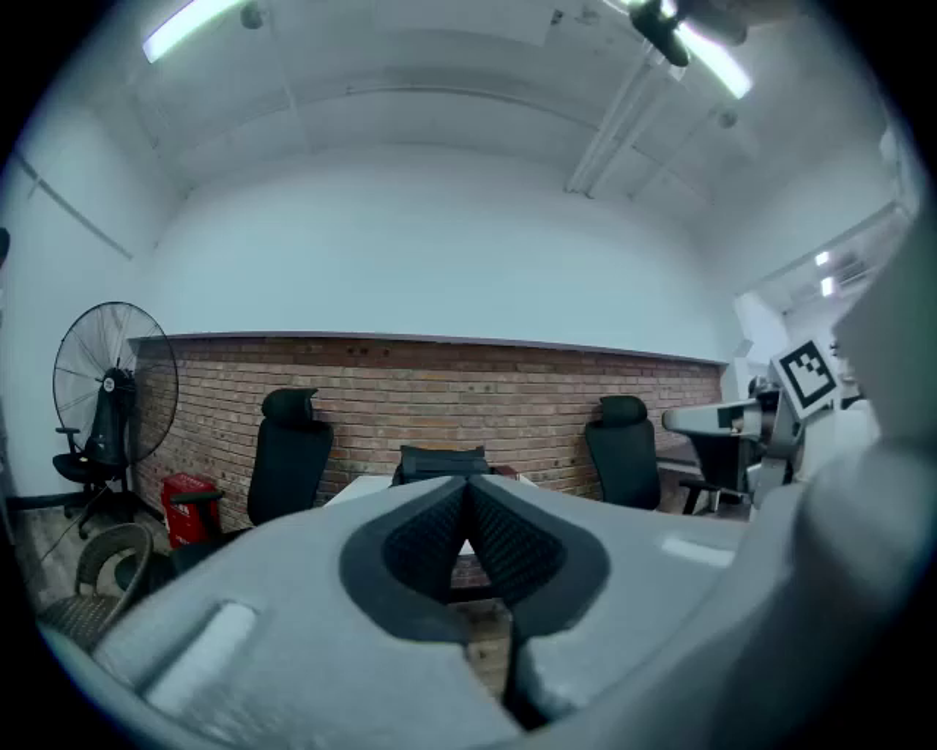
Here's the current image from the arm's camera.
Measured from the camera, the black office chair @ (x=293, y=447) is 755 mm away.
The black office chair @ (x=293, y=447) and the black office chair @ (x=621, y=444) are 1603 mm apart.
